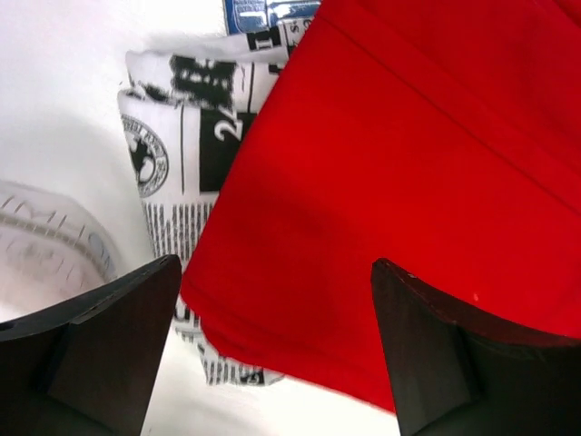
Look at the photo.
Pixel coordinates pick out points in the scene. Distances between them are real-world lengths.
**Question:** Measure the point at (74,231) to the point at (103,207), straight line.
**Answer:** About 37 millimeters.

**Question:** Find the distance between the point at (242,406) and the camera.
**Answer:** About 313 millimeters.

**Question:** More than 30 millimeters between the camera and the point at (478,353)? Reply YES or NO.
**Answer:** YES.

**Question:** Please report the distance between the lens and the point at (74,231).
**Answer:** About 206 millimeters.

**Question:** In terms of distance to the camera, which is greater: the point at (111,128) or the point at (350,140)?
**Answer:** The point at (111,128).

